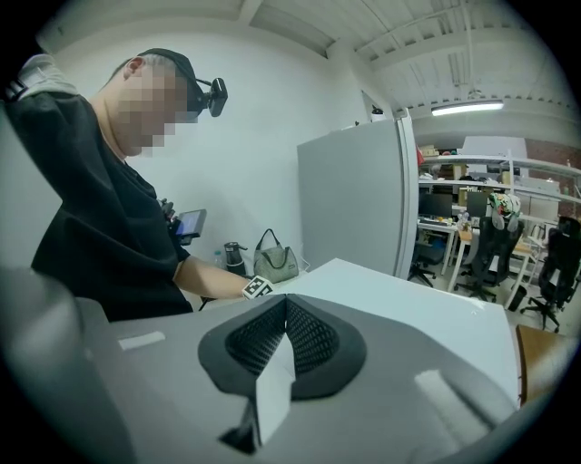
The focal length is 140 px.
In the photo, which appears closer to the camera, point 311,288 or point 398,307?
point 398,307

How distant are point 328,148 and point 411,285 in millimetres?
585

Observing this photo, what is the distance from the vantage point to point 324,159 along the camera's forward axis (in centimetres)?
57.5

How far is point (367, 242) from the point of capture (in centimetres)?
51.8

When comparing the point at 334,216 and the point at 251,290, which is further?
the point at 334,216

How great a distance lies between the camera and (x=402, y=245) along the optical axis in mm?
416

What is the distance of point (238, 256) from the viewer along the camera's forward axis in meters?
0.652

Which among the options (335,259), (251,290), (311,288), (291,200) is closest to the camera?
(311,288)

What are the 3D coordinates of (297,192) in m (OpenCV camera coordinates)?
(0.044, -0.235, 0.862)

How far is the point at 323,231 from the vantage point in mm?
669

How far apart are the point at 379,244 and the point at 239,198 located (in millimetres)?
677

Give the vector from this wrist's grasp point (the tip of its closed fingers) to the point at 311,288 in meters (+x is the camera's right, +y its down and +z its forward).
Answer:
(0.054, 0.077, 0.180)

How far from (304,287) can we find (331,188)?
1.487ft

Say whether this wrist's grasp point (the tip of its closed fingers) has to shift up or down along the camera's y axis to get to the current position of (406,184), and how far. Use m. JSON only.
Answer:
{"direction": "up", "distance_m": 0.204}

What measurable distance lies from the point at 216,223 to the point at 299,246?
21.00 inches

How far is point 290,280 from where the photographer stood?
2.311 feet

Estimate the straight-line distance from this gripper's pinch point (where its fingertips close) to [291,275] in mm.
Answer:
651

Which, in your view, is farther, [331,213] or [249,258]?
[249,258]

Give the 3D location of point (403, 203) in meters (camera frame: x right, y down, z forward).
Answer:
(0.387, -0.089, 0.392)

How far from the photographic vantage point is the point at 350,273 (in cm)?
32.3

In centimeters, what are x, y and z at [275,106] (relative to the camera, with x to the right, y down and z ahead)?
(-9.2, -76.5, 68.7)

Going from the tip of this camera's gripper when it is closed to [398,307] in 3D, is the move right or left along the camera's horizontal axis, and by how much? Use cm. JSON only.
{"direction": "right", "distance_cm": 20.0}

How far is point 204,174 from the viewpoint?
0.575 metres

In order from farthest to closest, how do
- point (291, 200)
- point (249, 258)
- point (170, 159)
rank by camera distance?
1. point (291, 200)
2. point (249, 258)
3. point (170, 159)

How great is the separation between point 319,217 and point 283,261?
29.3 cm

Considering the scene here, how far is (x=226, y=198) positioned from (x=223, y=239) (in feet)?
0.684

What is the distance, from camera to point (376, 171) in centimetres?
43.4
